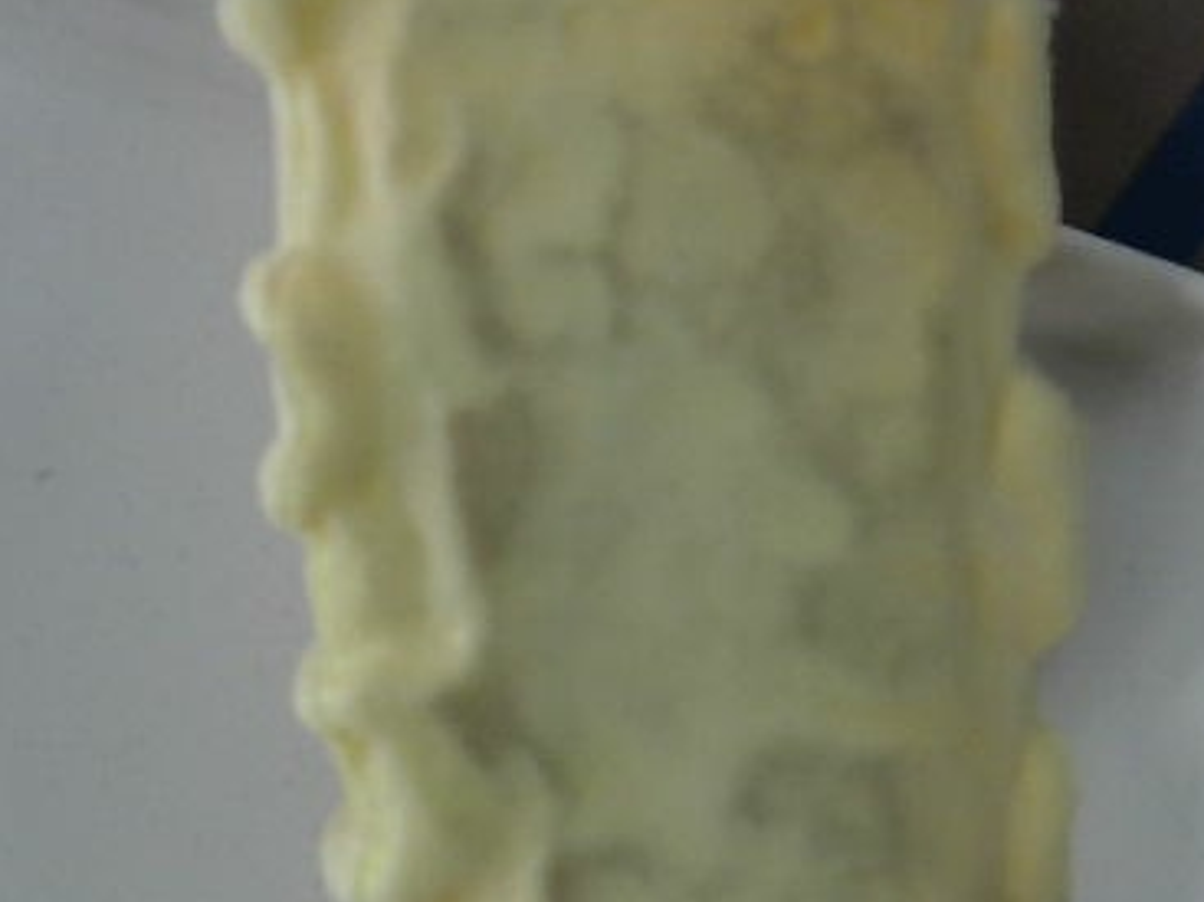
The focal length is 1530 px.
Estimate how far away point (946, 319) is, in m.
0.12
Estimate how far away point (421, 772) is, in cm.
12.4
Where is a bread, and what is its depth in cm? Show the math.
Pixel: (667, 473)
Edge pixels: (266, 507), (1071, 459)
Span in pixels = √((1071 - 266)² + (507 - 459)²) = 806 px
Real span ≈ 6.8 cm
Depth = focal length × real span / span in pixels = 1530 × 6.8 / 806 = 12.9 cm
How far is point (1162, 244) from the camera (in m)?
0.16
